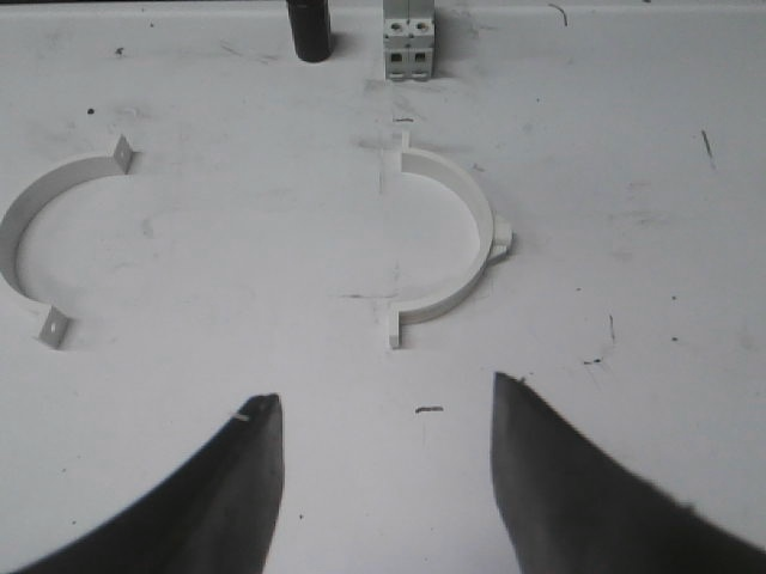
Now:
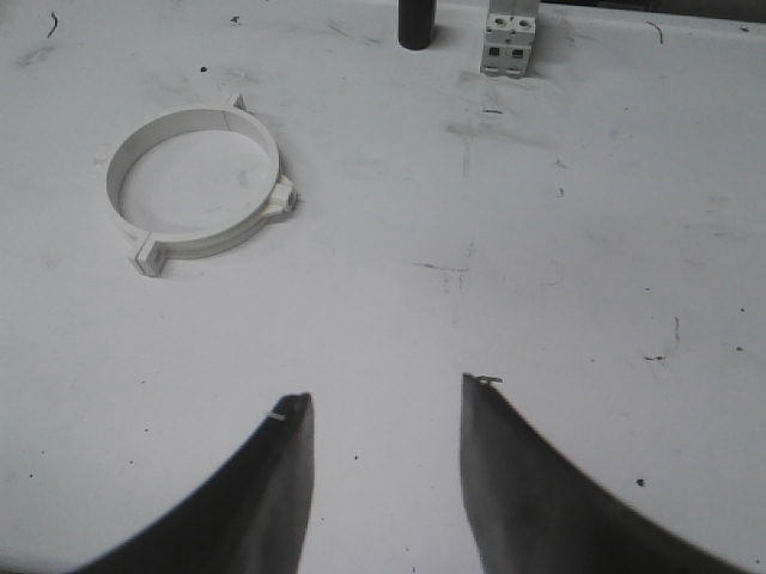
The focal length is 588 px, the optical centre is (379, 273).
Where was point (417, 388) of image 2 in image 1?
[355, 432]
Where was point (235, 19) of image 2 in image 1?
[119, 51]
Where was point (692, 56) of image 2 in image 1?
[598, 35]
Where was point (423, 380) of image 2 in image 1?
[361, 423]
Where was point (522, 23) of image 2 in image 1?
[419, 25]
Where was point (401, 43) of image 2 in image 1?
[300, 57]
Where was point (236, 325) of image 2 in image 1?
[156, 393]
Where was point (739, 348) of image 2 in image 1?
[674, 339]
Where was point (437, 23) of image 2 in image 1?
[334, 30]
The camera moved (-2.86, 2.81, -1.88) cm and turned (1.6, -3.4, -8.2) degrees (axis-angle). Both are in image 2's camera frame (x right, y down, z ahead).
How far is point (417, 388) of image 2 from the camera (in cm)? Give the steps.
Same point in image 1: (355, 432)
Lens distortion: small
Corrected for the turn = (355, 432) rotated by (-1.6, 3.4, 8.2) degrees = (366, 447)
Parallax in y = 447 - 388 = 59 px
Pixels from centre = 447 - 273 = 174 px
Depth = (focal length * move down - pixels from centre * move ahead) / parallax = (588 * 2.81 - 174 * (-1.88)) / 59 = (1652.28 - (-327.12)) / 59 = 1979.4 / 59 = 33.5 cm
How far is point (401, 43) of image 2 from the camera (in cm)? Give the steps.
Same point in image 1: (300, 57)
Lens distortion: small
Corrected for the turn = (300, 57) rotated by (-1.6, 3.4, 8.2) degrees = (366, 70)
Parallax in x = 366 - 401 = -35 px
Pixels from centre = 366 - 379 = -13 px
Depth = (focal length * move right - pixels from centre * move ahead) / parallax = (588 * (-2.86) - (-13) * (-1.88)) / (-35) = (-1681.68 - 24.44) / (-35) = -1706.12 / (-35) = 48.7 cm
